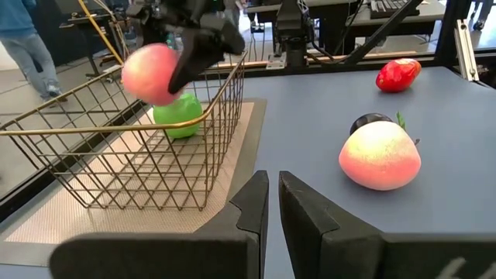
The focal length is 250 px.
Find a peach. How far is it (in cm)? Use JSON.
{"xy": [380, 157], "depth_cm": 26.2}
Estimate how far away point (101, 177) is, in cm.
37.4
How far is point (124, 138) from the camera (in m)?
0.475
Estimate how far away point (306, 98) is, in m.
0.552
